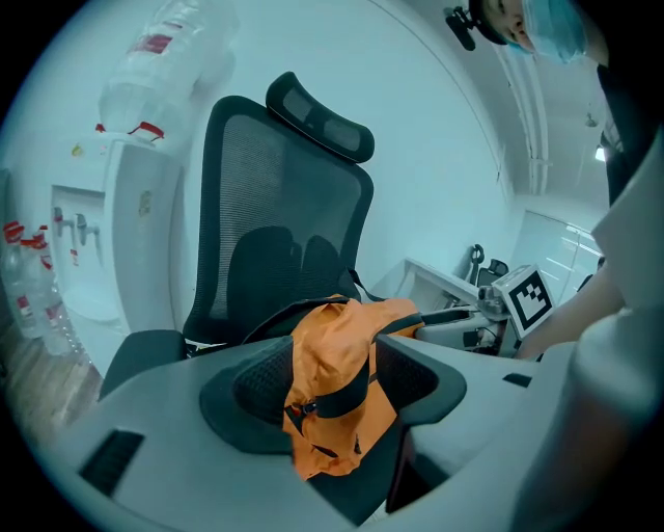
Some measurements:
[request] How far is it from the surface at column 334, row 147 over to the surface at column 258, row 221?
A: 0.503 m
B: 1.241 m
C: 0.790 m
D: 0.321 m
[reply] D: 0.321 m
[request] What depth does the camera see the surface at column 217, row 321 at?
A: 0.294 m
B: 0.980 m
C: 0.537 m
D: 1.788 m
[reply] A: 0.294 m
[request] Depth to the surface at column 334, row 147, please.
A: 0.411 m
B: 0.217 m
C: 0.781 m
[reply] A: 0.411 m
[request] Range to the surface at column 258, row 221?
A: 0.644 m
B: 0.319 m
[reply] B: 0.319 m
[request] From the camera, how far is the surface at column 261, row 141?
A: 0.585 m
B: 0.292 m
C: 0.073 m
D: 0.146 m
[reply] B: 0.292 m
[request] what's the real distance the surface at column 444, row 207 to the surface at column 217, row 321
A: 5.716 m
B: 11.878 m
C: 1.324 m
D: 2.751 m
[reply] C: 1.324 m
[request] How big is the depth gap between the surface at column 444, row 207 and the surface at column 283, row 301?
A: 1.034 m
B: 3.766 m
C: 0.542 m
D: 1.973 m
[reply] C: 0.542 m
